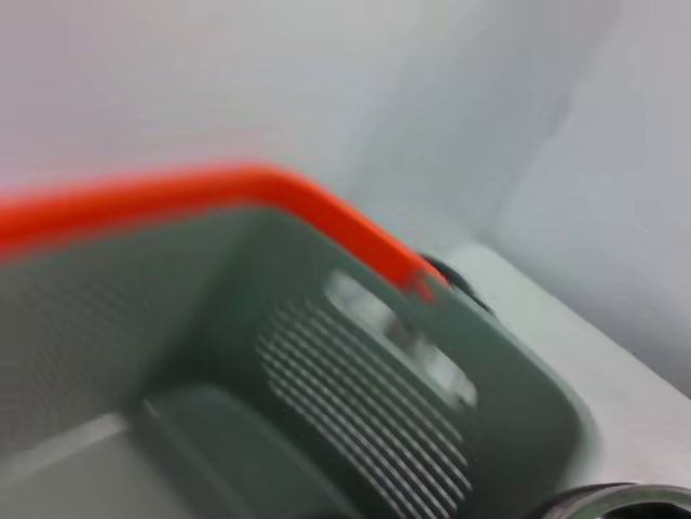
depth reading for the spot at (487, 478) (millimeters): 392
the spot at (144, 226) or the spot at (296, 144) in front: spot at (144, 226)
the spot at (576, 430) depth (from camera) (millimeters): 332
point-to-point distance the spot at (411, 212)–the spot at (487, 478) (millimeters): 338
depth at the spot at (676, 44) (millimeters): 721
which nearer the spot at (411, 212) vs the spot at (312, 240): spot at (312, 240)
